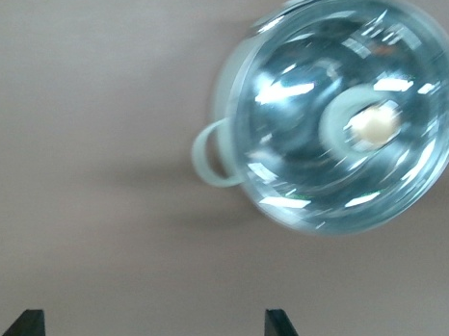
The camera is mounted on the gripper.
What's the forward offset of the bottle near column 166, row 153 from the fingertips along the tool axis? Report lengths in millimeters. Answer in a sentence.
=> The camera can't see the bottle from here.
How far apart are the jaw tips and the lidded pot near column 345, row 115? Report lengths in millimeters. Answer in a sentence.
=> From the fingertips, the distance to the lidded pot near column 345, row 115 comes to 253 millimeters.
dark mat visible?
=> no
